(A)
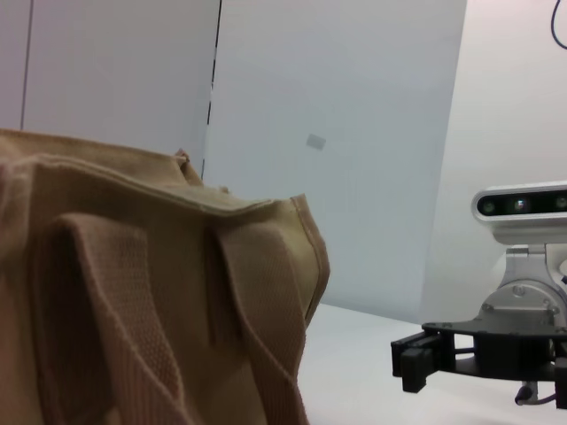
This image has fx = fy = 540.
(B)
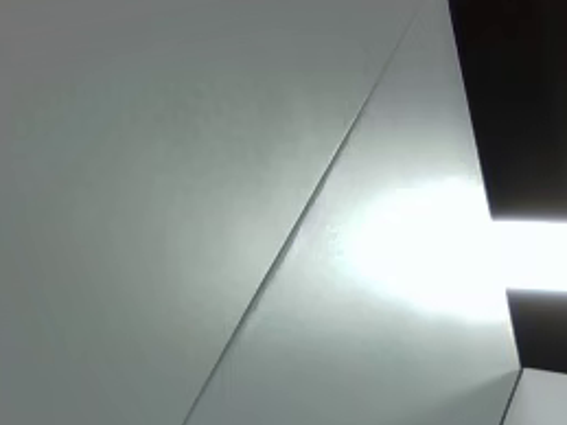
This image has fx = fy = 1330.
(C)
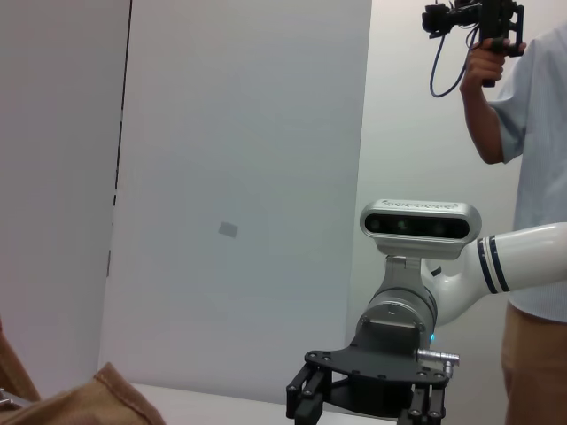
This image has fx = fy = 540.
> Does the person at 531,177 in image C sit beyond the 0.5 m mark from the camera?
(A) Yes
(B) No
(A) Yes
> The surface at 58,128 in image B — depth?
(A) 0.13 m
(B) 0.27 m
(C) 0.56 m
(C) 0.56 m
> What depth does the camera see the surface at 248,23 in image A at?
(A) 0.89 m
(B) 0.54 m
(A) 0.89 m
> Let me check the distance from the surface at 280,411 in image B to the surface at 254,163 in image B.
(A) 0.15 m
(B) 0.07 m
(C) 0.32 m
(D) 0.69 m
(A) 0.15 m
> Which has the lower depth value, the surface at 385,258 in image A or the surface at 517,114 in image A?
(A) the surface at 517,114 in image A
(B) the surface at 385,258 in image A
(B) the surface at 385,258 in image A
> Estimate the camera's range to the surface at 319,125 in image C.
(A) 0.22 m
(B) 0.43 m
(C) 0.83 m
(C) 0.83 m
